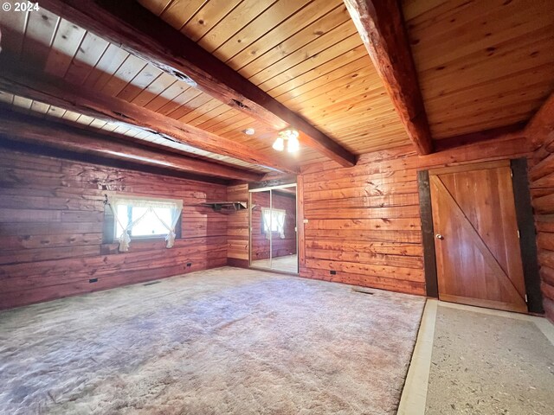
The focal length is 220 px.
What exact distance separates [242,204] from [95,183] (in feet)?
9.77

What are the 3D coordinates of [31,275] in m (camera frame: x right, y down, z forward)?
(-3.76, 1.04, 3.30)

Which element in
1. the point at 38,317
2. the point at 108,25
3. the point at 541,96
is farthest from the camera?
the point at 38,317

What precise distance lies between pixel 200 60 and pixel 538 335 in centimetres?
392

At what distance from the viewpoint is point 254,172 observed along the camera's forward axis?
5.43m

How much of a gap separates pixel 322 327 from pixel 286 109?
94.7 inches

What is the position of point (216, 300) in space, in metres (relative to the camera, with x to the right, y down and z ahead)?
(-0.90, 1.40, 3.24)

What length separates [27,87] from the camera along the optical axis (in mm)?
1756

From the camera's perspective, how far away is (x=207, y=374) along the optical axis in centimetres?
162

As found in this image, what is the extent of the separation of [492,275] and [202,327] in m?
3.75

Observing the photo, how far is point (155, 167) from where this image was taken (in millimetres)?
4703

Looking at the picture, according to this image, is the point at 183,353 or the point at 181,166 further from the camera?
the point at 181,166

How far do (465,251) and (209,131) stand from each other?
3.97 metres

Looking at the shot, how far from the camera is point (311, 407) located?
1309mm

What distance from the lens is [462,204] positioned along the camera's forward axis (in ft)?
10.1

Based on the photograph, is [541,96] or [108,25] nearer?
[108,25]

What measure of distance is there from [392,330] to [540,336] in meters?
1.37

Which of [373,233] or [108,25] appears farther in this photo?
[373,233]

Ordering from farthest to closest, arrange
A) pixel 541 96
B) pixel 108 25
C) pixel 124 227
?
pixel 124 227
pixel 541 96
pixel 108 25

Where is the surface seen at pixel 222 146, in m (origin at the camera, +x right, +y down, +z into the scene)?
(-0.80, -0.88, 3.12)

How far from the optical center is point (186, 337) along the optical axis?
2158 millimetres

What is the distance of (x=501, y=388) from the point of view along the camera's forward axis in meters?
1.46

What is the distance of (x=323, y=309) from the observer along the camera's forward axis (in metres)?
2.82
